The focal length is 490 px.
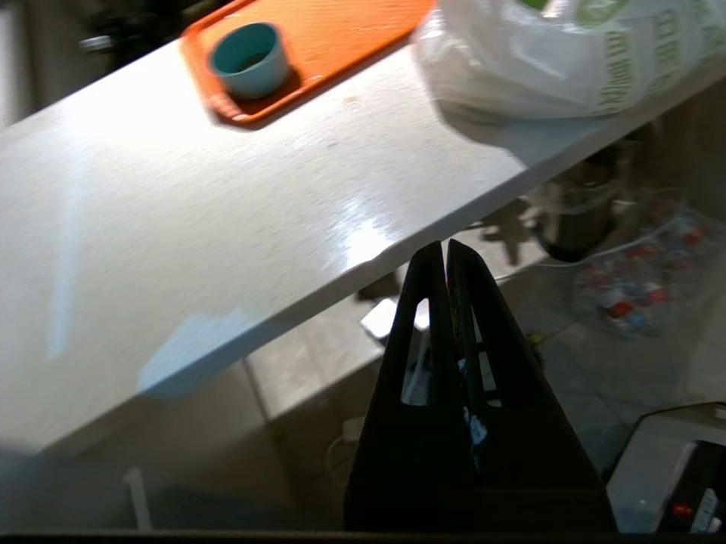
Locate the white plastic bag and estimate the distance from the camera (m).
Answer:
[560, 61], 0.455 m

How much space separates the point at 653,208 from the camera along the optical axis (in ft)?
4.27

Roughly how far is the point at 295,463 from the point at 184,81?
0.93m

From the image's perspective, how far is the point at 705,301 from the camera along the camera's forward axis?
119.5 centimetres

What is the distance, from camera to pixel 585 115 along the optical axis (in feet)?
1.70

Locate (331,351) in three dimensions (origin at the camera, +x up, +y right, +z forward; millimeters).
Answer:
(-229, -85, 1431)

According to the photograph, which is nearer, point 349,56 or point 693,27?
point 693,27

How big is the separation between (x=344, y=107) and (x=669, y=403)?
102.6 cm

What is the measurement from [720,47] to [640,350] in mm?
932

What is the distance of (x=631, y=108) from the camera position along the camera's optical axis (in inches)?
19.42

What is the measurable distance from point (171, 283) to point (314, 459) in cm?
81.8

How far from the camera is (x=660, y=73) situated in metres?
0.44

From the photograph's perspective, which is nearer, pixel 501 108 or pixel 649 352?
pixel 501 108

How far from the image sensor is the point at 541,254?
1.40 meters

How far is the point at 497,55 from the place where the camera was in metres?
0.51

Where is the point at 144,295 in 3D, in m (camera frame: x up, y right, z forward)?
(-0.028, -0.260, 0.613)

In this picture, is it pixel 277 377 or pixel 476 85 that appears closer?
pixel 476 85

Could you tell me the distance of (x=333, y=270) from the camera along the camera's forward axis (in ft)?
1.77
